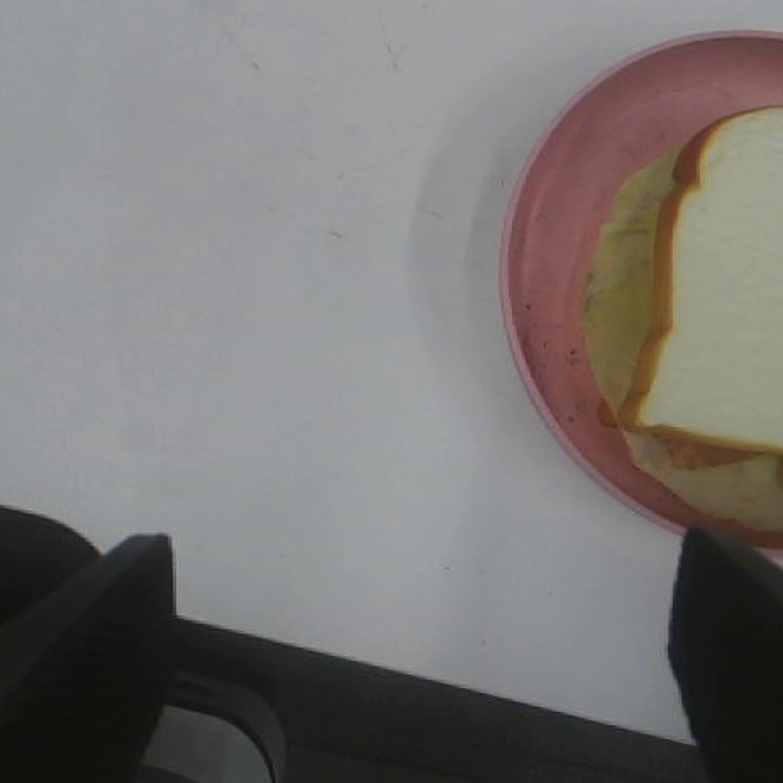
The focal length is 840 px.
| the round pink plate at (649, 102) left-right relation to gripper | right |
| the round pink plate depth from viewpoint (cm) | 36 |
